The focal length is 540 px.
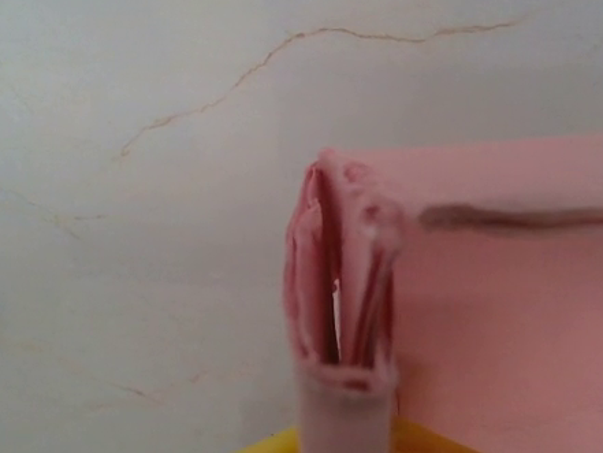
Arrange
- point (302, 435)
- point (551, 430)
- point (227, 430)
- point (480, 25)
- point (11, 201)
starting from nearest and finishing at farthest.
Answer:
point (302, 435) < point (551, 430) < point (227, 430) < point (11, 201) < point (480, 25)

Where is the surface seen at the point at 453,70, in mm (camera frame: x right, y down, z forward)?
(47, -48, 163)

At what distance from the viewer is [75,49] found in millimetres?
165

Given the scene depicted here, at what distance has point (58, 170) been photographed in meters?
0.152

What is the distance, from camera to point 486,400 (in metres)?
0.108

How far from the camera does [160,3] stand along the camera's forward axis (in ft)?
0.562

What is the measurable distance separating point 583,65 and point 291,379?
132mm

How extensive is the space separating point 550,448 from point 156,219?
10.9 centimetres

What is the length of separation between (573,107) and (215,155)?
109 millimetres

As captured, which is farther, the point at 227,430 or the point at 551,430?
the point at 227,430

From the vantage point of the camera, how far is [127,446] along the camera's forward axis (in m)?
0.127

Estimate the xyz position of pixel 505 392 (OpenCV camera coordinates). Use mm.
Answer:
(42, 34, 107)

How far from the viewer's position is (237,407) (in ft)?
0.426

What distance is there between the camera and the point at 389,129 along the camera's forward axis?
6.16 inches

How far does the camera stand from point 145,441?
0.127 meters

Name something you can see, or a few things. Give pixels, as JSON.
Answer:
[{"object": "paper box", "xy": [591, 330]}]

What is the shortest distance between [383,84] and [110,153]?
0.081 metres

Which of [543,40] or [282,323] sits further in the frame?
[543,40]
